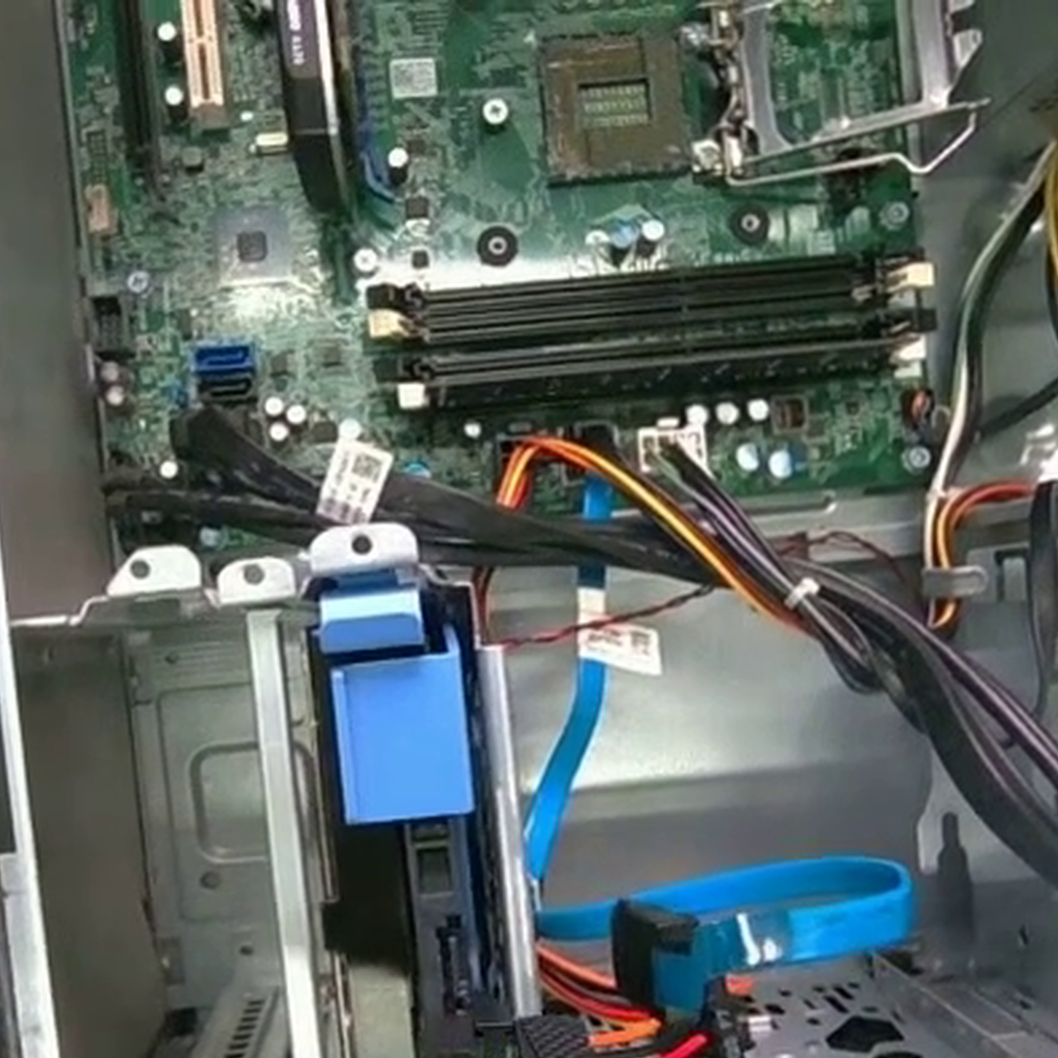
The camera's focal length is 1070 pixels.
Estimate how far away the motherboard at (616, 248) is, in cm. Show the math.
Actual size ≈ 24.5 cm
Opposite edges: (84, 248), (914, 248)
Apparent size = 914 - 84 = 830 px
Distance from the camera = focal length · actual size / apparent size = 1070 · 24.5 / 830 = 31.6 cm
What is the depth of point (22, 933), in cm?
16.6
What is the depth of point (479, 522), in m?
0.25
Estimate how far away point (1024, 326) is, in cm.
32.5
